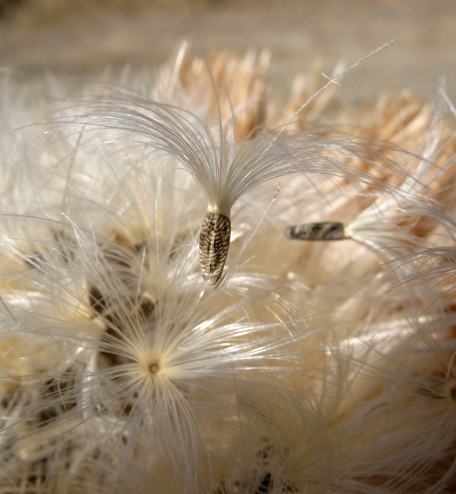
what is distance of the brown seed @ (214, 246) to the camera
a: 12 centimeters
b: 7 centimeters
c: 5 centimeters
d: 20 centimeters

c

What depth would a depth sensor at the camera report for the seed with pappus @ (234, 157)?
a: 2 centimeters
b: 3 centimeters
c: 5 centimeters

c

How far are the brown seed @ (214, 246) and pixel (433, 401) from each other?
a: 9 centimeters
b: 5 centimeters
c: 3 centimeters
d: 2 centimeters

d

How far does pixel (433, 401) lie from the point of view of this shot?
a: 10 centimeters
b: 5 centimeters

b

